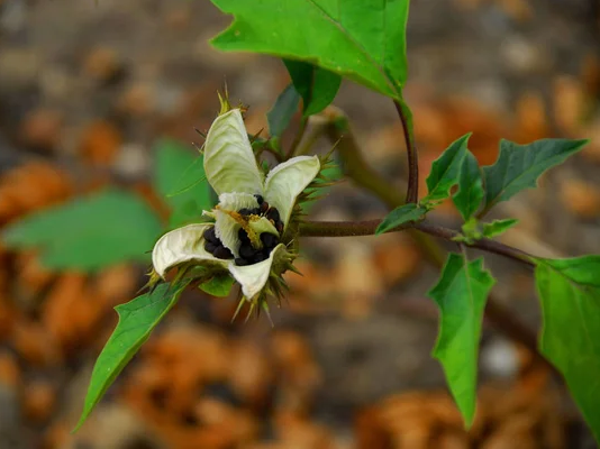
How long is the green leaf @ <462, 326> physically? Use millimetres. 46
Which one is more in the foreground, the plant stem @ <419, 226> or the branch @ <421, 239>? plant stem
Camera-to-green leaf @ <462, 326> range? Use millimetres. 312
